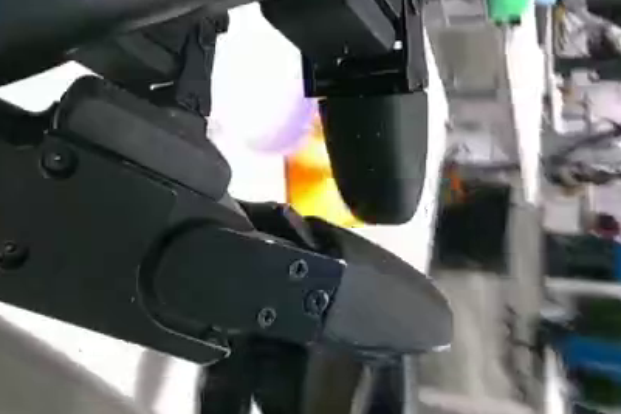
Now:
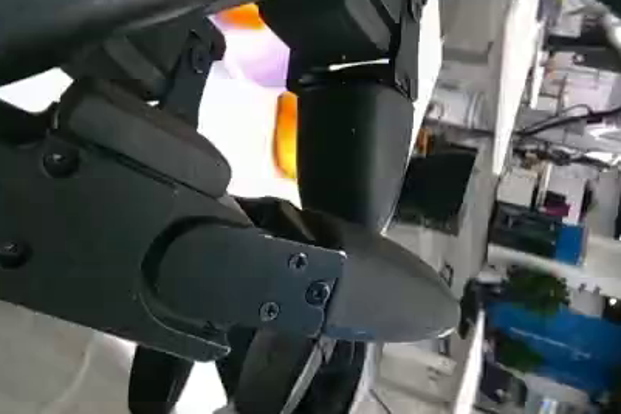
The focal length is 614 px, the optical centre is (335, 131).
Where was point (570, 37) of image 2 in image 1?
[580, 57]
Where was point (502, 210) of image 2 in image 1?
[552, 240]
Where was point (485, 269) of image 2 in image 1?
[546, 304]
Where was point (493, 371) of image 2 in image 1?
[582, 413]
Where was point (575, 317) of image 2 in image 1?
out of view
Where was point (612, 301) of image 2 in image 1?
out of view
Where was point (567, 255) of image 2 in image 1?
out of view
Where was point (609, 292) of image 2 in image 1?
out of view
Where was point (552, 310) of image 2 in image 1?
out of view
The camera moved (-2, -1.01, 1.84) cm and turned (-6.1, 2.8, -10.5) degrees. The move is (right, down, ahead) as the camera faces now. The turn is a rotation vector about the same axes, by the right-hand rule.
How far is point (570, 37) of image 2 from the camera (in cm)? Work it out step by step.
In image 1: (580, 57)
Lens distortion: small
Corrected for the turn = (580, 57) rotated by (6.1, -2.8, 10.5) degrees = (564, 35)
Shift in x = 564 - 570 = -6 px, too small to triangulate
Estimated depth: about 249.1 cm
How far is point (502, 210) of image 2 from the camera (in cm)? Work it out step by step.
In image 1: (552, 240)
Lens distortion: small
Corrected for the turn = (552, 240) rotated by (6.1, -2.8, 10.5) degrees = (499, 206)
Shift in y = 206 - 210 = -4 px, too small to triangulate
Estimated depth: about 532.2 cm
